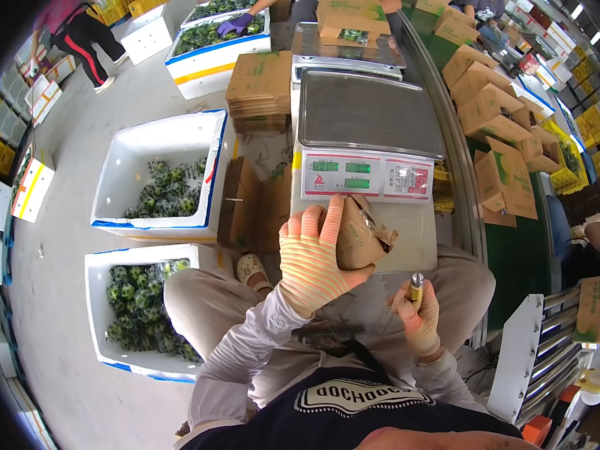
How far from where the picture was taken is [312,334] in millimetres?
759

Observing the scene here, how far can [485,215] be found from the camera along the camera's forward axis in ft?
1.540

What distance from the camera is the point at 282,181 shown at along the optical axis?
29.72 inches

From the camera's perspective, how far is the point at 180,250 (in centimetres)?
52.6

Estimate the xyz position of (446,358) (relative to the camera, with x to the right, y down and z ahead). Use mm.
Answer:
(243, 226, 282)

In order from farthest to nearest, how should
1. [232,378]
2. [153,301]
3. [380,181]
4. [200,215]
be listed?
[153,301], [200,215], [380,181], [232,378]

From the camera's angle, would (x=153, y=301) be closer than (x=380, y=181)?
No

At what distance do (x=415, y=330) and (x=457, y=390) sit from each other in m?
0.190

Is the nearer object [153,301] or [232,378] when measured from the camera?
[232,378]

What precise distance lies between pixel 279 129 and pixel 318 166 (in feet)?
1.845

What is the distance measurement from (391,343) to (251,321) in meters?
0.384

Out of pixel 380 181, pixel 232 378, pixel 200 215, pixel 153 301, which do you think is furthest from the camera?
pixel 153 301

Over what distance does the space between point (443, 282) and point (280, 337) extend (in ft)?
1.260

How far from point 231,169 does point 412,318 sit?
625mm

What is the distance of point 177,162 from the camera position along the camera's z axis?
2.854 ft

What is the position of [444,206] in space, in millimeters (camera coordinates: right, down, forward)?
(631, -86, 865)

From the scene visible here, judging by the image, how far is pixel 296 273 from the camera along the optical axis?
29.1 cm

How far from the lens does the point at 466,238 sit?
498 millimetres

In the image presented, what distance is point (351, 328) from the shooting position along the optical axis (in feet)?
2.485

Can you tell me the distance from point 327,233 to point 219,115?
55.3 cm

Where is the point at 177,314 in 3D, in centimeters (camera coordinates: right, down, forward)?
(-21.2, 14.9, 33.1)

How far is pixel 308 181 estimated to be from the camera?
49.1 centimetres
